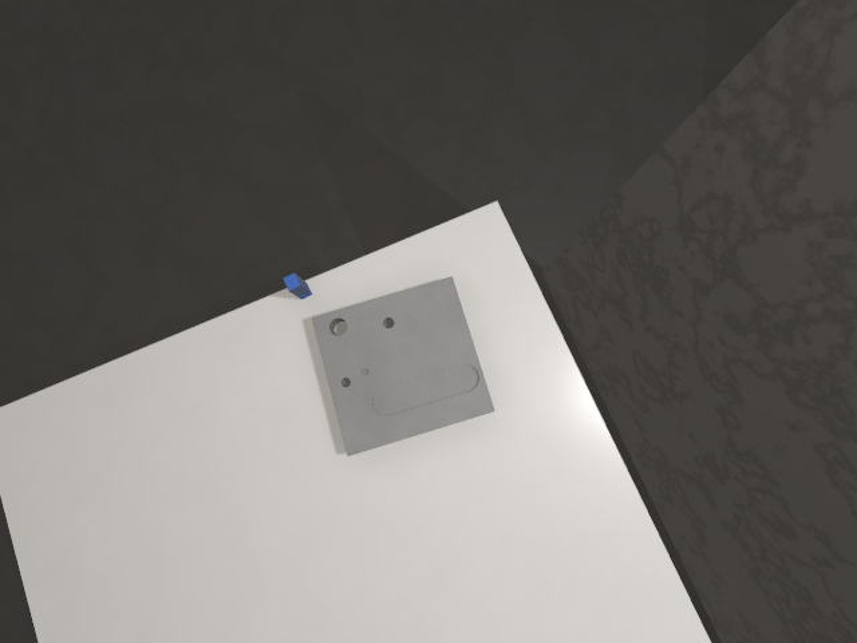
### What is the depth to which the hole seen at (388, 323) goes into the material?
0.6 inches.

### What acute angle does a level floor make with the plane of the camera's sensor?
9°.

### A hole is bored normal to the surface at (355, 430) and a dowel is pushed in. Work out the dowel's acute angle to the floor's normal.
0°.

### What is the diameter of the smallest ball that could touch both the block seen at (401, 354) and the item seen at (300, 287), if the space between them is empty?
1.4 inches.

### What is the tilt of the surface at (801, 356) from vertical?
0°.

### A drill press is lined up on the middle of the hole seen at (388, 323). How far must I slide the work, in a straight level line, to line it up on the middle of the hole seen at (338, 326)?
2.4 inches.

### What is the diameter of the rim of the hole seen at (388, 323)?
0.5 inches.

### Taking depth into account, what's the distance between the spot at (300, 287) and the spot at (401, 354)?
5.7 inches.

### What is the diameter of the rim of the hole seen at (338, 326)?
0.9 inches.

